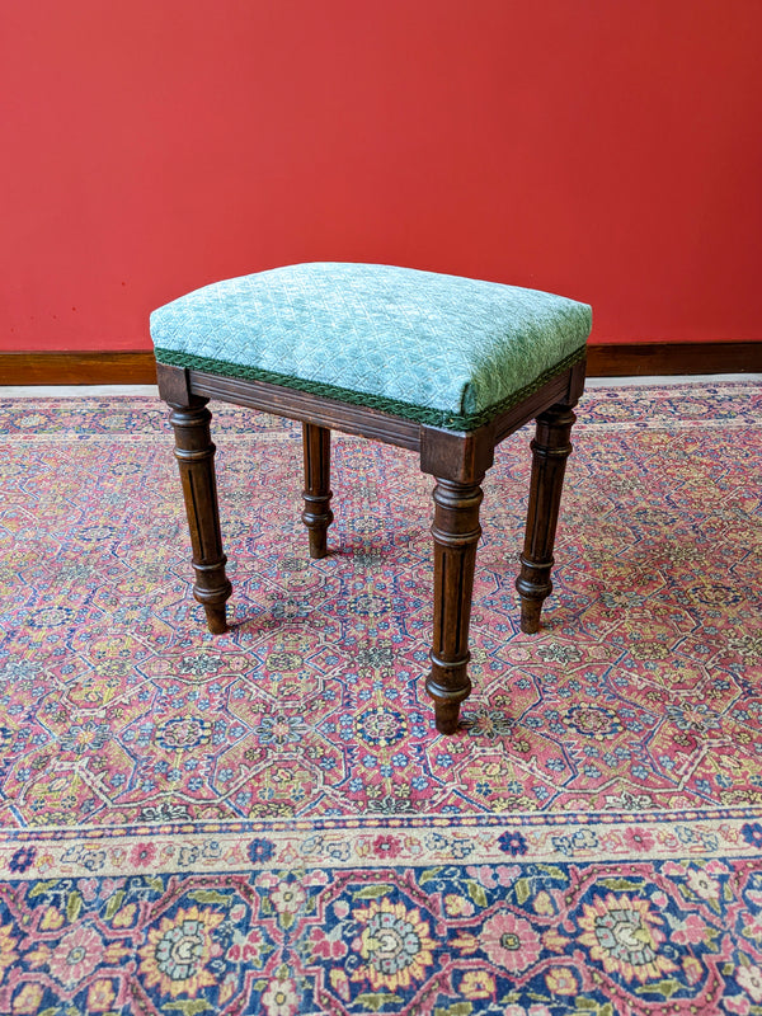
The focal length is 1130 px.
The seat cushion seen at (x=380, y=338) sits 4ft from the camera.
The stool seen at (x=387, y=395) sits 4ft from the camera.
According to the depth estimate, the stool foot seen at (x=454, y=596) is 4ft from the camera.
